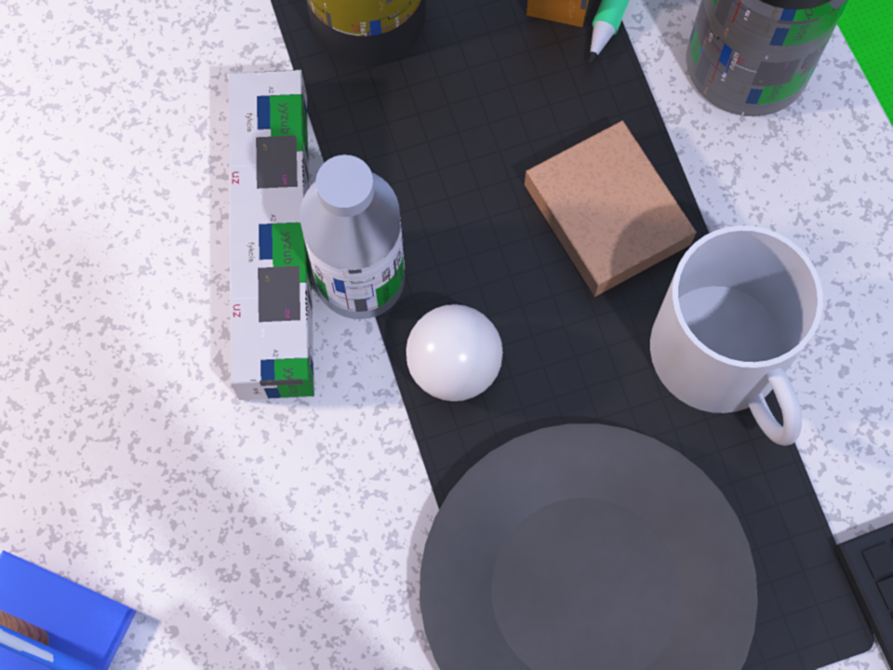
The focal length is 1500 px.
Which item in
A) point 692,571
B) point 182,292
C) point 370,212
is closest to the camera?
point 370,212

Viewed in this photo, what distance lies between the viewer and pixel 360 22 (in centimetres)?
92.0

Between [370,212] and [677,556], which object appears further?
[677,556]

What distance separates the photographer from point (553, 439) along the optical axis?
88.1cm

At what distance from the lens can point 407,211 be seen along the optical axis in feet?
3.094

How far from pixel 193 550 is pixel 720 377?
32.1cm

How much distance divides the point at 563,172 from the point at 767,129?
0.465 feet

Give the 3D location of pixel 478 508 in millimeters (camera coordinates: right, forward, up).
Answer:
(19, 873, -101)

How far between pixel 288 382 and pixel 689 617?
26.7 centimetres

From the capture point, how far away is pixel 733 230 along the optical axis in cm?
83.5

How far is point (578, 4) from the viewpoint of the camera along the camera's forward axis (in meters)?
0.956

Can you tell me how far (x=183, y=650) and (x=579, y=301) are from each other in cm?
31.4

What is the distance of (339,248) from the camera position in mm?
818

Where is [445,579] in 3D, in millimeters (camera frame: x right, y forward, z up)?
(-1, 859, -140)

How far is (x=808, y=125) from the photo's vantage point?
0.962 meters

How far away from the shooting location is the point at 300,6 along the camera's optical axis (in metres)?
0.987

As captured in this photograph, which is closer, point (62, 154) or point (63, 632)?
point (63, 632)
